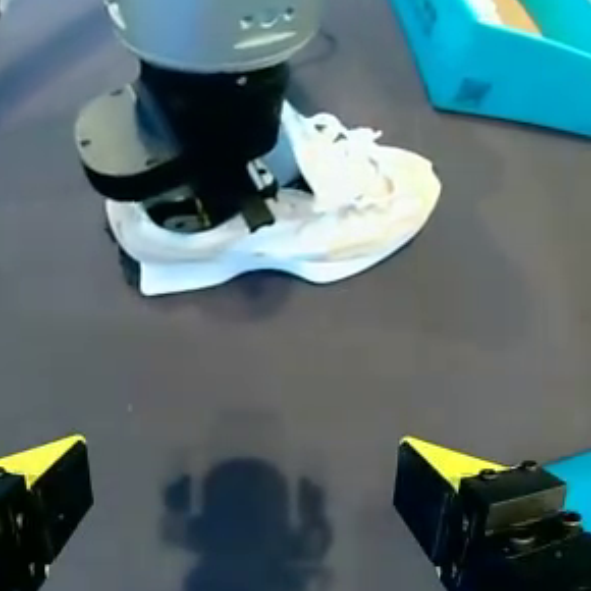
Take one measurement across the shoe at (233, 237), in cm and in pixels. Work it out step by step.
Physical size ≈ 25.7 cm
Edges: (141, 286), (401, 148)
Size in pixels = sqrt((401 - 141)^2 + (286 - 148)^2) = 294 px
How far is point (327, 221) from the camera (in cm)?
31.9
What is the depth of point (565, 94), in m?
0.38
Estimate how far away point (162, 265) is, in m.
0.36
